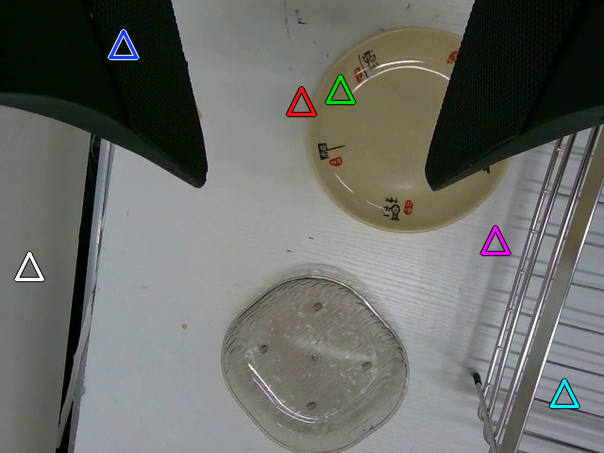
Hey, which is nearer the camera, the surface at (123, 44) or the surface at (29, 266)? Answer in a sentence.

The surface at (123, 44) is closer to the camera.

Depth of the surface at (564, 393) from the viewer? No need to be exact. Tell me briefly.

12 in from the camera.

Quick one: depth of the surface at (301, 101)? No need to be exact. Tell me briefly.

Somewhere near 12 in.

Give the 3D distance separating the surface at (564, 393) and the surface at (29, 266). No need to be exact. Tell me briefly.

Looks like 18 in.

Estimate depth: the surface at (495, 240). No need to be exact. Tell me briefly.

Estimated at 12 in.

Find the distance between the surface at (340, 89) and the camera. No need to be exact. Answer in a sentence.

The depth is 11 in.

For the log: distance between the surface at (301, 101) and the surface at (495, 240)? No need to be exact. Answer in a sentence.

That's roughly 8 in.

